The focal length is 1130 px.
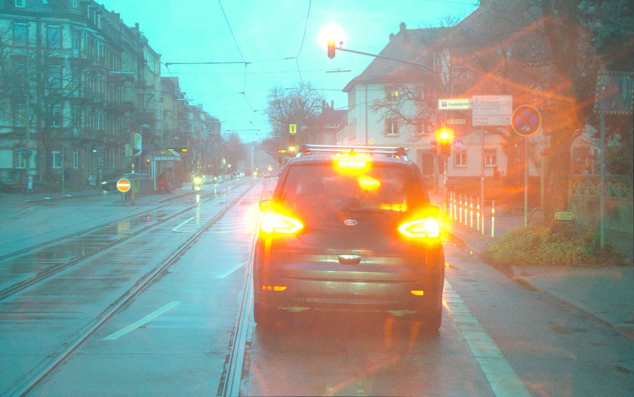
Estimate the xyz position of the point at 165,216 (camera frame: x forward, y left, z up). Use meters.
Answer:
(52.46, 6.94, -1.03)

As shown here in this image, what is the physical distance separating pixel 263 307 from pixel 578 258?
10032 millimetres

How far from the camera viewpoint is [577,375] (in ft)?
30.1

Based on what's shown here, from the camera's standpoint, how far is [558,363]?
9.71 m

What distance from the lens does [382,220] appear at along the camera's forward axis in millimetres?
10326

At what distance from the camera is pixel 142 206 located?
2063 inches

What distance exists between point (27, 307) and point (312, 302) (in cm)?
407

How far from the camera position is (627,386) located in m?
8.80

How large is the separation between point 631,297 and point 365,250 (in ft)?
19.7

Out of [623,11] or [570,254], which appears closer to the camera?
[570,254]

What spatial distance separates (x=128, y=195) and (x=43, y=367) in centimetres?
4373

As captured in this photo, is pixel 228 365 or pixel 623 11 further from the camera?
pixel 623 11

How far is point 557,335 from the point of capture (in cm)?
1154

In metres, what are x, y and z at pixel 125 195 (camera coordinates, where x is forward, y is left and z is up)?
(52.31, 8.75, -0.04)

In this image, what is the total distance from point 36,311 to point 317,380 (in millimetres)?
5254

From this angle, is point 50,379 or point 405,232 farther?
point 405,232

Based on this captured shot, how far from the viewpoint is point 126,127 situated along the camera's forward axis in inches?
2054

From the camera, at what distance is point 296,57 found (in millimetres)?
10348

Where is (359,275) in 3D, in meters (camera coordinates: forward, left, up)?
(10.23, -0.40, -0.73)

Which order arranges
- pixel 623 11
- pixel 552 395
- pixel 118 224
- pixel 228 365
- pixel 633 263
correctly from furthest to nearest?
1. pixel 118 224
2. pixel 623 11
3. pixel 633 263
4. pixel 228 365
5. pixel 552 395

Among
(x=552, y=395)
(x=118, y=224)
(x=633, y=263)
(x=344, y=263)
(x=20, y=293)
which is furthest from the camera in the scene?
(x=118, y=224)

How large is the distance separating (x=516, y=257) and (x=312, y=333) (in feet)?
32.4

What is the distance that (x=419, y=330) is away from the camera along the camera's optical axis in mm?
10293
